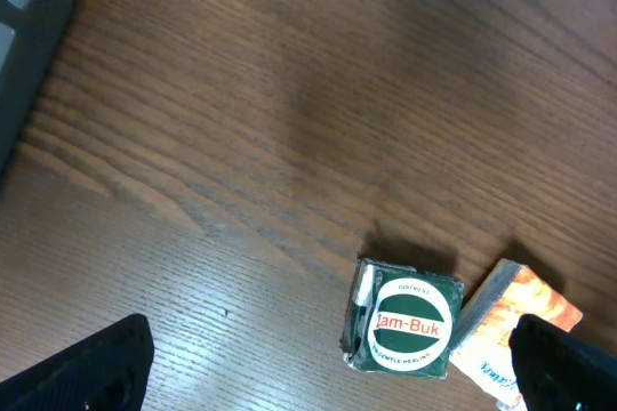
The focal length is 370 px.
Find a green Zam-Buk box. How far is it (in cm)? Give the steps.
Pixel: (406, 300)
Endpoints: (390, 373), (411, 268)
Span in pixels = √((411 - 390)² + (373 - 268)²) = 107 px
True span ≈ 6.2 cm
Depth = focal length · true span / span in pixels = 370 · 6.2 / 107 = 21.4 cm
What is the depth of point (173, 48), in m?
0.225
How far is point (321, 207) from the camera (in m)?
0.237
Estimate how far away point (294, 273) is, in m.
0.238
